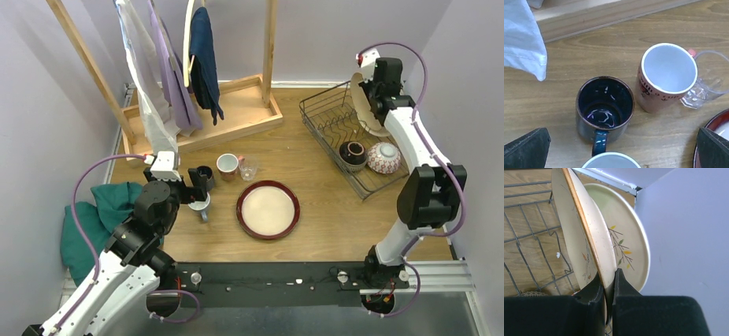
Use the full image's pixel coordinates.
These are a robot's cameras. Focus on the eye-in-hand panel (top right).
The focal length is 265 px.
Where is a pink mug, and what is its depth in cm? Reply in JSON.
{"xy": [667, 75], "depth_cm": 36.0}
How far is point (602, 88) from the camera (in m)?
0.31
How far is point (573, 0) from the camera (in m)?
0.42
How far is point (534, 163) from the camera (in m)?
0.13
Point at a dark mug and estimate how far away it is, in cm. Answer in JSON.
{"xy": [605, 105], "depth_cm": 34.5}
